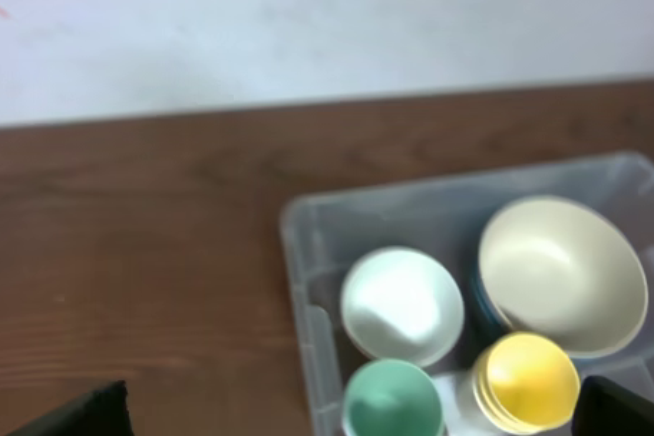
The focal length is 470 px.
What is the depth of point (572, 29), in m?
0.608
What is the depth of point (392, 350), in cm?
47.9
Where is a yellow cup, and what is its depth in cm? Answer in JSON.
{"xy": [527, 376], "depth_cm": 42.0}
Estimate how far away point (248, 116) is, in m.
0.649
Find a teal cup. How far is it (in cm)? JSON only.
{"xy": [392, 403], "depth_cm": 39.1}
